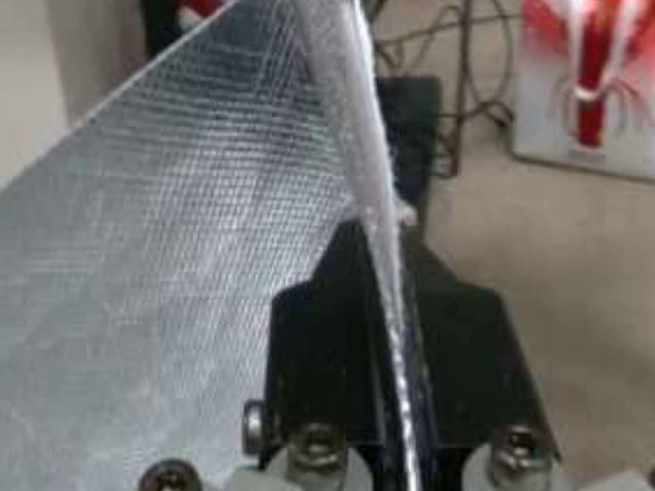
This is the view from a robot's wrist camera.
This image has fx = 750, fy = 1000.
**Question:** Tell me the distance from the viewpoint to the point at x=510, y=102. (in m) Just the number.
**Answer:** 1.669

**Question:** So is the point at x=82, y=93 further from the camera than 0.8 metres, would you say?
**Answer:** Yes.

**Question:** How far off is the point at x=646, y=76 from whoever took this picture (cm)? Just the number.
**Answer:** 128.2

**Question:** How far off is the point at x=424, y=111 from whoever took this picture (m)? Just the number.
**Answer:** 1.474

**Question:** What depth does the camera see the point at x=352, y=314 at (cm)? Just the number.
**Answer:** 11.9

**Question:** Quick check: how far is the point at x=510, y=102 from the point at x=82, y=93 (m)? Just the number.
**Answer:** 0.999

